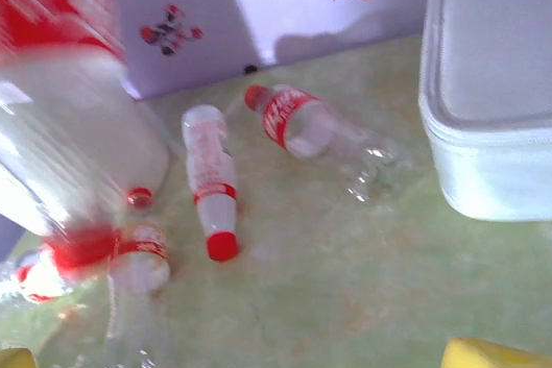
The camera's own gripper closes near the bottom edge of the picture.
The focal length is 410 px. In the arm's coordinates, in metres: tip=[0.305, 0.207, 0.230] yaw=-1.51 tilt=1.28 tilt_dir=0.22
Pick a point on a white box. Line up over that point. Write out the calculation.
White box: at (499, 111)
Where the gripper would land: below the image
Error right in the image ≈ 0.122 m
Error up in the image ≈ 0.172 m
Image right, in the arm's axes = (cos(yaw), sin(yaw)) = (cos(-1.51), sin(-1.51)) = (0.061, -0.998)
Image up, in the arm's axes = (-sin(yaw), cos(yaw)) = (0.998, 0.061)
Move = error right · image right + error up · image up = 0.122 · (0.061, -0.998) + 0.172 · (0.998, 0.061) = (0.179, -0.111) m
Goal = tip + move = (0.305, 0.207) + (0.179, -0.111) = (0.484, 0.096) m
Length of the move = √(0.179² + (-0.111)²) = 0.211 m
Lined up before the move (within 0.02 m)? 0.211 ≥ 0.02, so no
